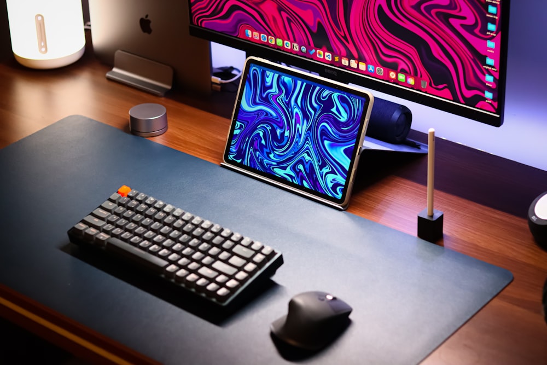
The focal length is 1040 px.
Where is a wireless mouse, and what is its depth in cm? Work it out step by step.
Position in the image: (313, 320)
Edges: (273, 334), (351, 307)
Span in pixels = sqrt((351 - 273)^2 + (334 - 307)^2) = 83 px
Real span ≈ 11.4 cm
Depth = focal length * real span / span in pixels = 1040 * 11.4 / 83 = 142.8 cm
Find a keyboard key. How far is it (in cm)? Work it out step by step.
Position in the image: (136, 254)
Edges: (106, 241), (164, 267)
Span in pixels = sqrt((164 - 106)^2 + (267 - 241)^2) = 64 px
Real span ≈ 9.5 cm
Depth = focal length * real span / span in pixels = 1040 * 9.5 / 64 = 154.4 cm
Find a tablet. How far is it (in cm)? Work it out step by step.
Position in the image: (298, 131)
Edges: (238, 91), (355, 169)
Span in pixels = sqrt((355 - 238)^2 + (169 - 91)^2) = 141 px
Real span ≈ 23.8 cm
Depth = focal length * real span / span in pixels = 1040 * 23.8 / 141 = 175.5 cm
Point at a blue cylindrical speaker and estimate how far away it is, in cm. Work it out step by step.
Position in the image: (389, 121)
Edges: (372, 110), (407, 134)
Span in pixels = sqrt((407 - 372)^2 + (134 - 110)^2) = 42 px
Real span ≈ 7.5 cm
Depth = focal length * real span / span in pixels = 1040 * 7.5 / 42 = 185.7 cm
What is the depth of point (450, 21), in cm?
161.4
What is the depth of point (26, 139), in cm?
188.3
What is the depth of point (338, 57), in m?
1.768
